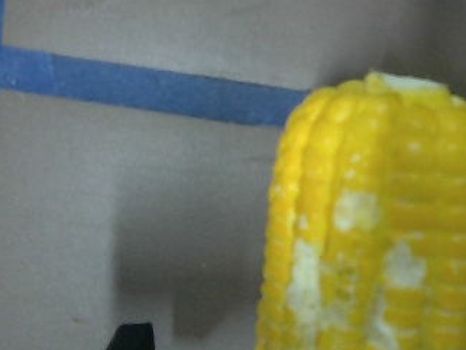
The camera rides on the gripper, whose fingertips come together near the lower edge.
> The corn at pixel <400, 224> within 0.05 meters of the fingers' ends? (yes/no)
no
